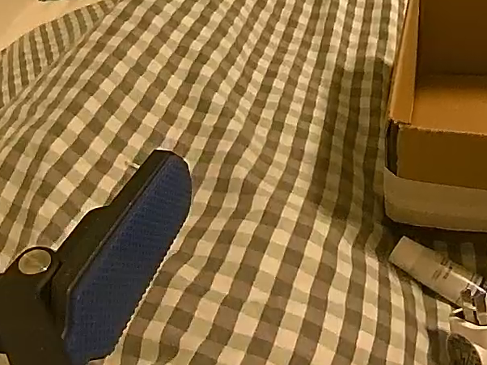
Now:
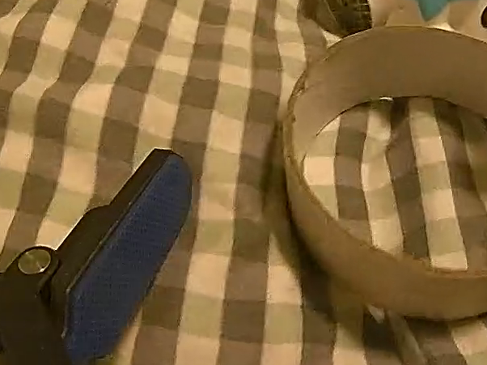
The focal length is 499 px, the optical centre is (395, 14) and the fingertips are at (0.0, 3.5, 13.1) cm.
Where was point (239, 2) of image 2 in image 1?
[392, 354]
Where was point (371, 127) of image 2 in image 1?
out of view
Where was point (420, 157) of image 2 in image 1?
out of view
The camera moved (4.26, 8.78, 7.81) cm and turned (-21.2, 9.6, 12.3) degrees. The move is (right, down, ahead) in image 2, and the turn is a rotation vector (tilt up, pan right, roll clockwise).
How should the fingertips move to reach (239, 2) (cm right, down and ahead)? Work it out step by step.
Match in image 1: (392, 354)
Lens distortion: too large to triangulate
Depth ≈ 17.0 cm
Right of the camera ≈ -5.5 cm
Down from the camera ≈ -0.4 cm
Offset = (right, down, depth) − fingertips = (-5.5, -0.4, 17.0) − (0.0, 3.5, 13.1) = (-5.5, -3.9, 3.9) cm
Would closing now pinch that exact spot? no
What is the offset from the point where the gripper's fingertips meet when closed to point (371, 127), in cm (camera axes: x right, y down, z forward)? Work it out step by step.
Match in image 1: out of view, so can't triangulate
Depth ≈ 15.6 cm
Right of the camera = (x − centre x) × depth ÷ focal length = (371 − 395) × 15.6 ÷ 499 = -0.8 cm
Down from the camera = (y − centre y) × depth ÷ focal length = (127 − 14) × 15.6 ÷ 499 = 3.5 cm
Offset = (right, down, depth) − fingertips = (-0.8, 3.5, 15.6) − (0.0, 3.5, 13.1) = (-0.8, 0.0, 2.5) cm
Would closing now pinch that exact spot? no
